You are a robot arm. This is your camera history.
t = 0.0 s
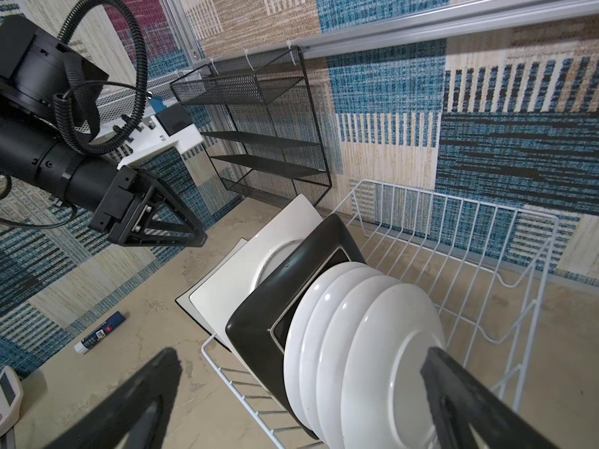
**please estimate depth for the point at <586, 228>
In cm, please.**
38.6 cm

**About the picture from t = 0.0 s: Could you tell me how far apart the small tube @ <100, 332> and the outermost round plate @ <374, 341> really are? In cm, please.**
61.7 cm

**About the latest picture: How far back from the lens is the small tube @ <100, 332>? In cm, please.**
56.7 cm

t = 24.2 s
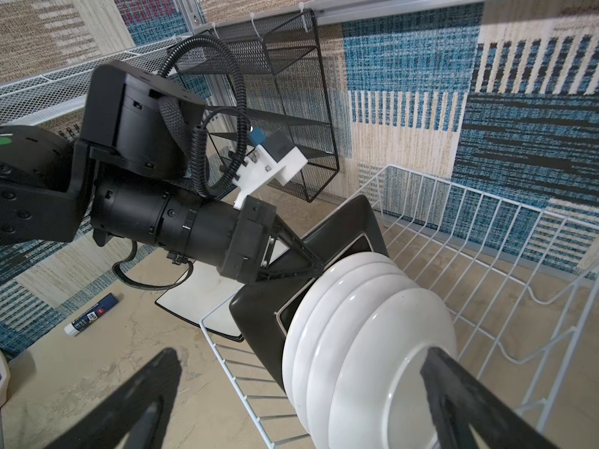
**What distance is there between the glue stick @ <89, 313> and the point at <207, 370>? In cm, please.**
31.7 cm

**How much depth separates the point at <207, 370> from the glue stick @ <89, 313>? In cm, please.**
11.7 cm

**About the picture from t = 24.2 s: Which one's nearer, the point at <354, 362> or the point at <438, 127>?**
the point at <354, 362>

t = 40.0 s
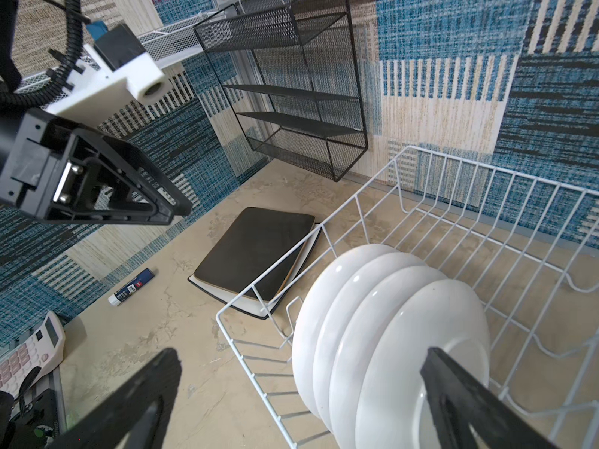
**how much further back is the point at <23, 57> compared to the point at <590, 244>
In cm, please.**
6.1 cm

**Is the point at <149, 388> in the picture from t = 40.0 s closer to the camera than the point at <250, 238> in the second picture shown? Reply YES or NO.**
YES

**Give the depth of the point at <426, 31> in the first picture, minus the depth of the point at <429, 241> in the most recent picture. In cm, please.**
-14.1 cm

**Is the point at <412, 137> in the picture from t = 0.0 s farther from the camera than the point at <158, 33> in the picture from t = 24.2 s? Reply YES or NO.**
NO

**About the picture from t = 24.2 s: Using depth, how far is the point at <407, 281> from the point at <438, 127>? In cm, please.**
31.0 cm

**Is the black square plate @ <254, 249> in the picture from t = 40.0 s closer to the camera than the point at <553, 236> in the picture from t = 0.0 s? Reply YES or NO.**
NO

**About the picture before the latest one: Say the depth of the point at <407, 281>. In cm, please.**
25.4 cm

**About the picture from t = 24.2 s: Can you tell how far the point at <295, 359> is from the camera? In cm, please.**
23.2 cm

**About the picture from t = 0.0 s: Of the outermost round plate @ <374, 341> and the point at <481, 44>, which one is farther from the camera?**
the point at <481, 44>

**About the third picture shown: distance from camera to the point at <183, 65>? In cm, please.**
64.3 cm

